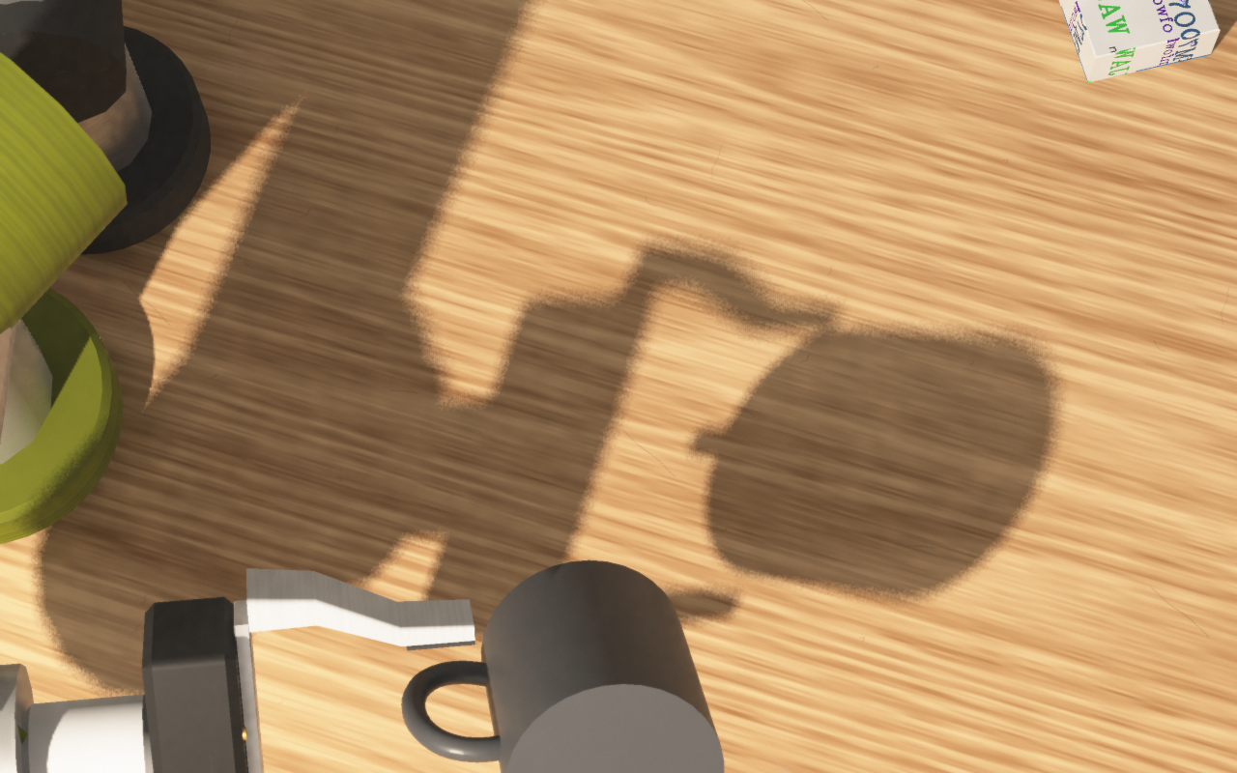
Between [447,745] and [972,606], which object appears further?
[972,606]

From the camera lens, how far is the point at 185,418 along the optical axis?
50.89 inches

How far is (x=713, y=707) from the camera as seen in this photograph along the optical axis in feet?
4.040

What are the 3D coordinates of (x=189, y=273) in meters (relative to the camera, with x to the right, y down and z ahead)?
(-0.224, -0.059, 1.323)

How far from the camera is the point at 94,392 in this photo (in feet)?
4.138

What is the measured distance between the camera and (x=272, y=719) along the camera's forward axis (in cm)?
123.4

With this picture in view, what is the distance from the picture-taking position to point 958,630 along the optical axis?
4.079 feet

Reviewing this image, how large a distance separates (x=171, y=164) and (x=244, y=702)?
0.397 metres

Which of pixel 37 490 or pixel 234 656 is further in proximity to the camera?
pixel 37 490

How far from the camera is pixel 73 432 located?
4.113ft

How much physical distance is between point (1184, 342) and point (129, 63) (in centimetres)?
55.3

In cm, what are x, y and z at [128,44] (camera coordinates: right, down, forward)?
(-25.8, -18.0, 133.4)

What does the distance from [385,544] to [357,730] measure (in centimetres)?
9.6

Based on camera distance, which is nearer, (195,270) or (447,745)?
(447,745)

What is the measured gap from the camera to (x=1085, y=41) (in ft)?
4.388

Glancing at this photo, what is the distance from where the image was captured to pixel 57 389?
126.2 centimetres

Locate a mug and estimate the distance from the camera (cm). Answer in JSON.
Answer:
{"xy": [579, 680], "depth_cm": 98.1}

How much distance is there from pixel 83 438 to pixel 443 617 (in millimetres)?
322
